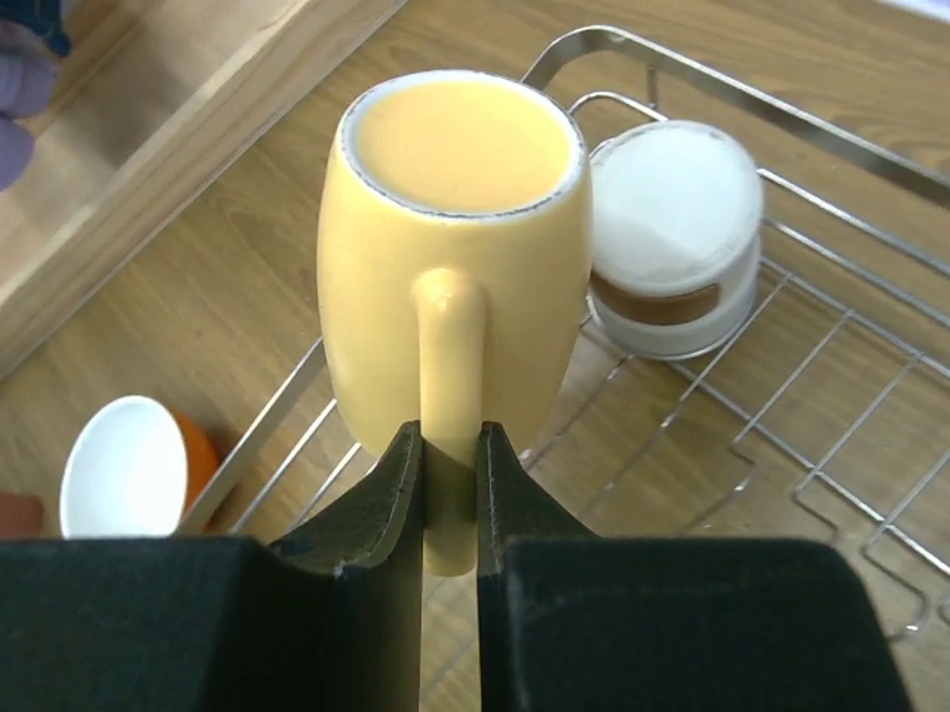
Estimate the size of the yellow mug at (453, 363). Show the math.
Real span ≈ 12.0 cm
Opposite edges: (453, 70), (453, 576)
Apparent span = 576 - 70 = 506 px
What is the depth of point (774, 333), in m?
0.282
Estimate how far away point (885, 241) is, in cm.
27.0
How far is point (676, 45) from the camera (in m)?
0.333
